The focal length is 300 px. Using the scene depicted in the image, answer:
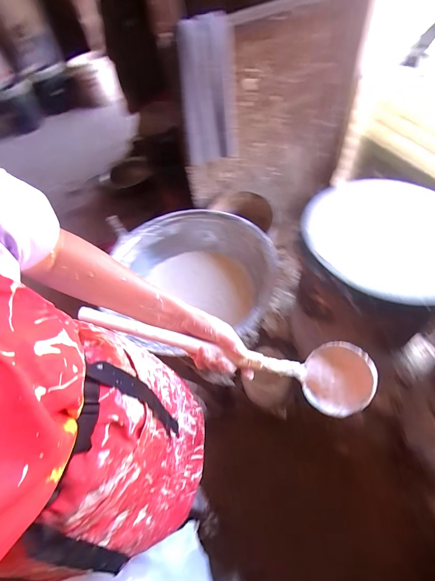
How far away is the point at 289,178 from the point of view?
5.234 feet

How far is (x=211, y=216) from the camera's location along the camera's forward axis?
1.05 m

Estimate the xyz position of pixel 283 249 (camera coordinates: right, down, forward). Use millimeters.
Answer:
(366, -227, 1672)

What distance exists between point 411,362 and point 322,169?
3.753 feet

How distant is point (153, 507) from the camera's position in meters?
0.53

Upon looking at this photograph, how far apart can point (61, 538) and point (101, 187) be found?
2436 millimetres

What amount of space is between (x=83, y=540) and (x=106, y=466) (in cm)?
11.4

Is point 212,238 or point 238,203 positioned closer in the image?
point 212,238

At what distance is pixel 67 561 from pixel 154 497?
6.99 inches

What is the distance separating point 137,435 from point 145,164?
2512 mm

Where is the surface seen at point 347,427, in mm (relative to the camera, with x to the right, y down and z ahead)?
(489, 513, 1124)

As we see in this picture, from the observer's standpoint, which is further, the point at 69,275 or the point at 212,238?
the point at 212,238

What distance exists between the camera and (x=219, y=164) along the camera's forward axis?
1.34 meters

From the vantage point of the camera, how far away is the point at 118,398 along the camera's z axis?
16.04 inches

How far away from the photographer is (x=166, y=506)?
1.848 ft

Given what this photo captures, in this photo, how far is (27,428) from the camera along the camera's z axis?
225 millimetres

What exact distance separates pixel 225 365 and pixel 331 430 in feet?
3.18

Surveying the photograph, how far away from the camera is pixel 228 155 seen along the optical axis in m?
1.32

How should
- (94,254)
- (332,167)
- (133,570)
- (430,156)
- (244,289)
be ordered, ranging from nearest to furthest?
(94,254), (133,570), (244,289), (430,156), (332,167)

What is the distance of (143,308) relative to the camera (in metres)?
0.43

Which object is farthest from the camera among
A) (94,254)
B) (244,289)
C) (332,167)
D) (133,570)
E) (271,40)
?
(332,167)

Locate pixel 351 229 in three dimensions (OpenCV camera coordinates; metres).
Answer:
(0.387, -0.175, 0.863)

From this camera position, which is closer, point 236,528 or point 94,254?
point 94,254
